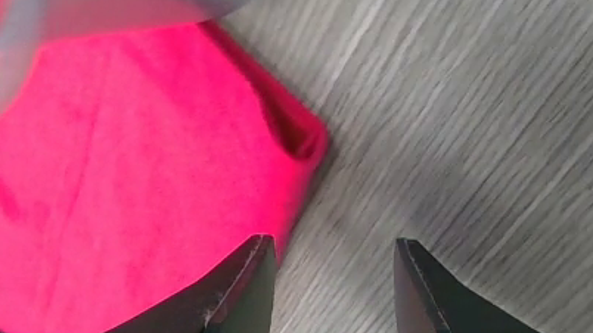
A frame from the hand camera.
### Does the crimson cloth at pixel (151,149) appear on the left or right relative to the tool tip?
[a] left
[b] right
a

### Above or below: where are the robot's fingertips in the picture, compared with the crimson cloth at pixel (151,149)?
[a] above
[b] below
b

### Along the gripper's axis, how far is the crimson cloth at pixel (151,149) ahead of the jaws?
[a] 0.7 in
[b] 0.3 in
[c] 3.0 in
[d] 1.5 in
c

